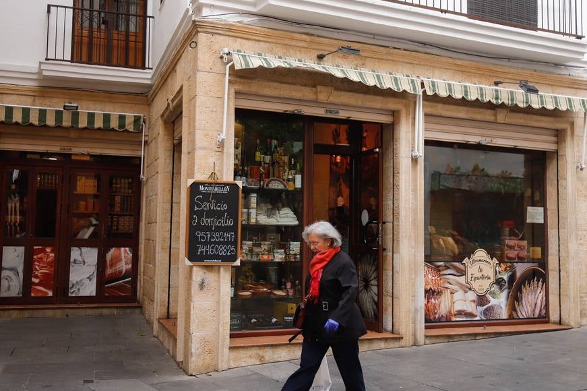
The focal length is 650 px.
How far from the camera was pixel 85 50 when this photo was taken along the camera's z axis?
40.0 feet

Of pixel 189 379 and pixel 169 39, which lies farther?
pixel 169 39

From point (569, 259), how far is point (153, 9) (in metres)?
8.51

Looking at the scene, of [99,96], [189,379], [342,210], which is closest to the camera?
[189,379]

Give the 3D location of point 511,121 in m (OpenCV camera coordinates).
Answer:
(3.27, -1.11, 9.82)

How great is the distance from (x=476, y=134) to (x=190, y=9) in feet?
14.9

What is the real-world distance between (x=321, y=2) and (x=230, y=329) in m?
4.17

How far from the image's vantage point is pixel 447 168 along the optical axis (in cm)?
964

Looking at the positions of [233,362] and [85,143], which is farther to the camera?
[85,143]

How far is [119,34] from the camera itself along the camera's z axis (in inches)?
488

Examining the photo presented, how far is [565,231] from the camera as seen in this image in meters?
9.99

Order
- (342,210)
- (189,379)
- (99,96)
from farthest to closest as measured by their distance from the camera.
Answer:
1. (99,96)
2. (342,210)
3. (189,379)

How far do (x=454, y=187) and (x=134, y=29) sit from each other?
22.7ft

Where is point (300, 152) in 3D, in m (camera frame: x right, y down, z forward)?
(0.09, -0.58, 8.67)

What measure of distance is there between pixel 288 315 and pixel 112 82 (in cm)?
583

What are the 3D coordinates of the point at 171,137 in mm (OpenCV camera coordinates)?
(-1952, -935, 10380)

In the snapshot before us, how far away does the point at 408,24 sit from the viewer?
853cm

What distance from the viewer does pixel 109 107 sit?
39.8 ft

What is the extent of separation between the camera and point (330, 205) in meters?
9.34

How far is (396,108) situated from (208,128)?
2789 mm

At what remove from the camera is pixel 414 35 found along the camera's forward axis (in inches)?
344

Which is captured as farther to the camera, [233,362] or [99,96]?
[99,96]

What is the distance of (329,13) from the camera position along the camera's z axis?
798 centimetres
